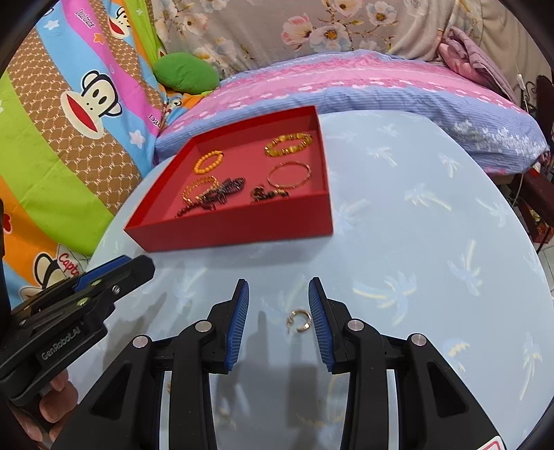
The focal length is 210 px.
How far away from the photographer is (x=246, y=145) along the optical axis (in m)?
0.37

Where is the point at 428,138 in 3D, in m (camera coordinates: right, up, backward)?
(0.236, 0.148, -0.251)

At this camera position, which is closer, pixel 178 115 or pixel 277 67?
pixel 178 115

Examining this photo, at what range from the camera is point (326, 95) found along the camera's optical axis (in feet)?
1.29

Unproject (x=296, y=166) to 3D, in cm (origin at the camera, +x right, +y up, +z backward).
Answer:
(2.4, 8.9, -27.7)

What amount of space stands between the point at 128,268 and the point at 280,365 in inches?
4.83

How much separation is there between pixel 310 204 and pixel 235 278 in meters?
0.09

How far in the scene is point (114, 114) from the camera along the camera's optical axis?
1.200 feet

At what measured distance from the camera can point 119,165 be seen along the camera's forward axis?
39.0 cm

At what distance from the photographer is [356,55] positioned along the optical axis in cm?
71.4

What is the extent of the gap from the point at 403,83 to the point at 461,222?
1.531 feet

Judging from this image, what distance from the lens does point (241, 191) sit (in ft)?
0.90

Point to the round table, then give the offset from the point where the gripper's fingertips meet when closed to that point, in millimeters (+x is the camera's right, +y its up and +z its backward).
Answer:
(416, 242), offset (119, 28, -30)

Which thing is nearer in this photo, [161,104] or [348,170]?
[348,170]

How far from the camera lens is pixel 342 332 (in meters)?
0.08

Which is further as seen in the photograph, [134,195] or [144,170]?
[144,170]

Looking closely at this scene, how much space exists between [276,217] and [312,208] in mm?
31

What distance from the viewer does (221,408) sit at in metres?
0.12
